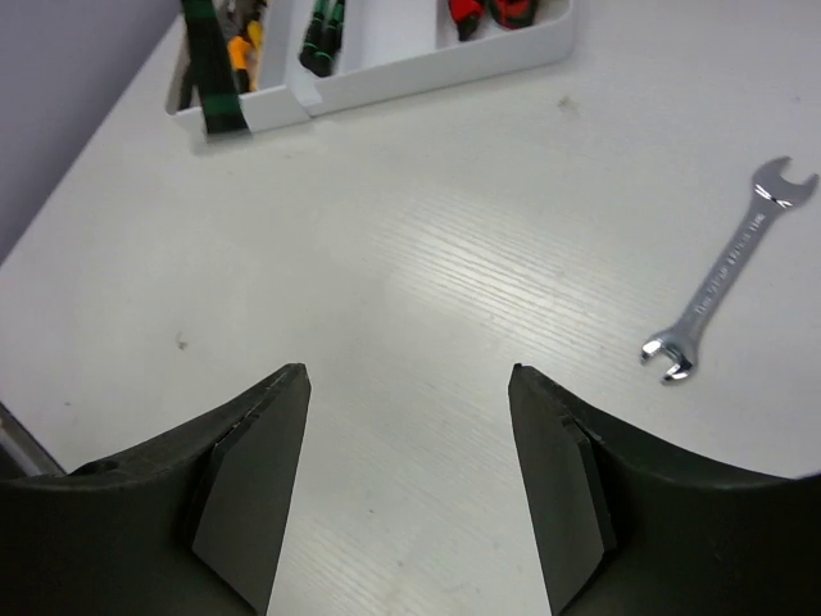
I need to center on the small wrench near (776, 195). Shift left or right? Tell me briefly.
Right, I think.
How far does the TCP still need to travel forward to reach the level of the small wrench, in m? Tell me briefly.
About 0.164 m along the axis.
